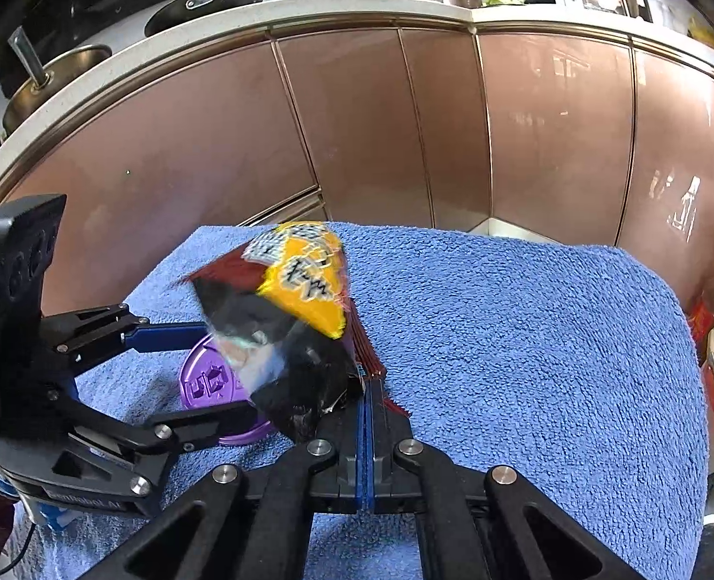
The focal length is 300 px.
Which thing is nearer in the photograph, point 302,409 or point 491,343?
point 302,409

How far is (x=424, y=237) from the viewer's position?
0.24 meters

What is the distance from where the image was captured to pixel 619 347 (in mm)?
121

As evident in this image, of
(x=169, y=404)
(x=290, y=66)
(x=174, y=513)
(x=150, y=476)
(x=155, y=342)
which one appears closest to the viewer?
(x=174, y=513)

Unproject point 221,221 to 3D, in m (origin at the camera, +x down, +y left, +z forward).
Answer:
(-0.121, 0.234, 0.475)

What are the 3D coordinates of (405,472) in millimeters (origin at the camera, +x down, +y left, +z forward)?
(48, -13, 68)

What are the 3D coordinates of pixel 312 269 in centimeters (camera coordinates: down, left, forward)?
(-0.7, 1.5, 10.1)

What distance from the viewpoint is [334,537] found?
95 mm

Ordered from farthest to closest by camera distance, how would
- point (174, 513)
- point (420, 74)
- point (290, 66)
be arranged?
1. point (420, 74)
2. point (290, 66)
3. point (174, 513)

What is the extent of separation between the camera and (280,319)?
89mm

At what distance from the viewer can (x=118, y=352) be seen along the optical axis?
129 mm

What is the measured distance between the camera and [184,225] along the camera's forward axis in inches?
17.18

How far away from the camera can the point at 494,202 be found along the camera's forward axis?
91.9 centimetres

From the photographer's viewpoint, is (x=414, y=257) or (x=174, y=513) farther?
(x=414, y=257)

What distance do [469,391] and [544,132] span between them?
826 mm

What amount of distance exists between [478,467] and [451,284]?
0.12m

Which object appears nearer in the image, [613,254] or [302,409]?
[302,409]

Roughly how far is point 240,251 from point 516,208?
0.97m

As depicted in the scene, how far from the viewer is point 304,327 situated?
0.297ft

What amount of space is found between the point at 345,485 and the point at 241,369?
4.8cm

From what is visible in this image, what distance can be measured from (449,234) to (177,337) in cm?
21.6

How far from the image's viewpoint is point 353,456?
7.3 centimetres

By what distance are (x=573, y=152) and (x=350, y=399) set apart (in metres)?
0.85
